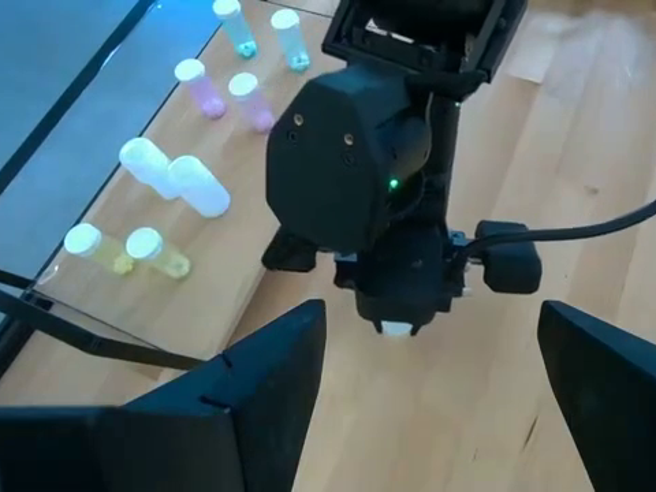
Trimming a strip off just one side edge, which side, right or left, would you crop to cut out the bluish-white cap near 84,234 but keep the pink bottle near 190,74?
Answer:
left
Tap the bluish-white cap near 84,234 on its left side, camera view. Does the bluish-white cap near 84,234 end up closer or farther, relative to the pink bottle near 190,74?
Answer:
closer
Suppose a haze effect is added that grows stronger toward the bottom of the picture; which of the small bottle near 148,248 or the pink bottle near 190,74 looks hazier?
Answer:
the small bottle
Would a rightward sideways sweep of the gripper, in the camera's view, be the direction that could clip the small bottle near 148,248?
Answer:
no
